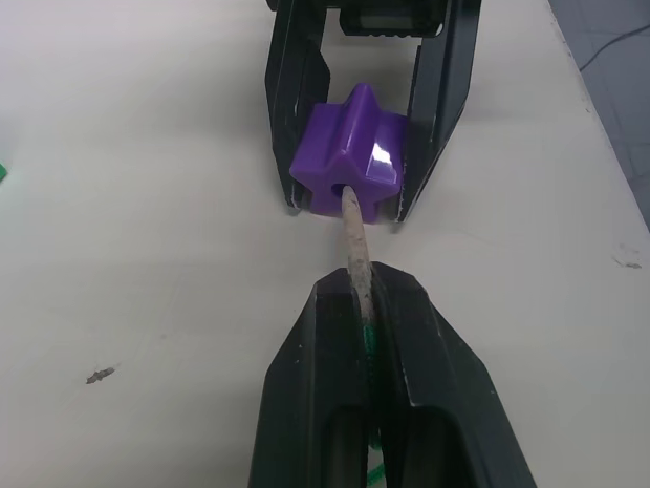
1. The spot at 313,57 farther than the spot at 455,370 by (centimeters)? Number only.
7.0
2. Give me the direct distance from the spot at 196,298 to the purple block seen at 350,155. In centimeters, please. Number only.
6.1
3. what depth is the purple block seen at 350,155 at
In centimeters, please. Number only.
10.9
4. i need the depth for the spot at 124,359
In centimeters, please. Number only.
11.3
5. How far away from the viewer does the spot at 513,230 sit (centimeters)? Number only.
12.8
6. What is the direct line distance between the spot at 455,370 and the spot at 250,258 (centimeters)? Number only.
7.8
